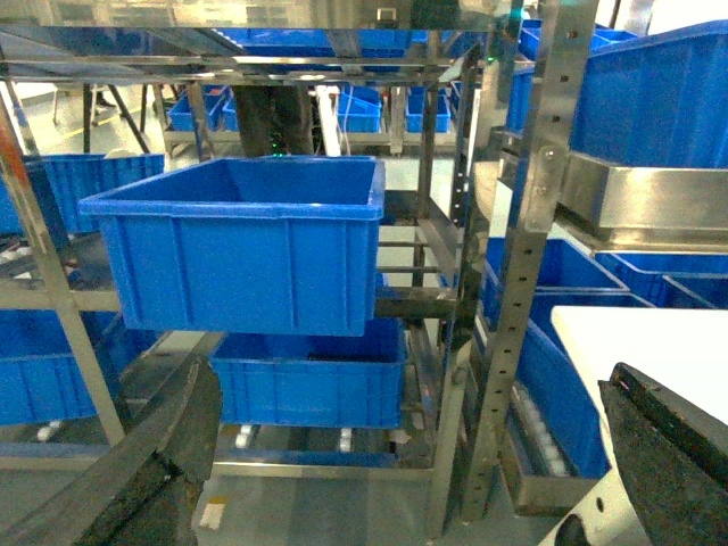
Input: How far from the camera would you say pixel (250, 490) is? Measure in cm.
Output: approx. 114.8 centimeters
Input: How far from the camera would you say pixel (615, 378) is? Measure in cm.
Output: approx. 9.8 centimeters
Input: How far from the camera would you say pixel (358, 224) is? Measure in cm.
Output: approx. 51.7 centimeters
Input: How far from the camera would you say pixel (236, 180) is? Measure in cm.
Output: approx. 96.0 centimeters
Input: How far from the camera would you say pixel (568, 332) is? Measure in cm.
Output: approx. 56.1 centimeters
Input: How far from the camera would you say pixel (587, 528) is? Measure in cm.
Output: approx. 60.7 centimeters
